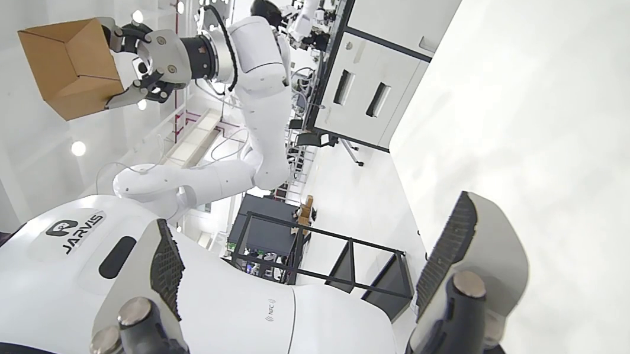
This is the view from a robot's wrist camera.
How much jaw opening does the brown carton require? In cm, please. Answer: 8.1 centimetres
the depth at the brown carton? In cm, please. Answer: 29.7 centimetres
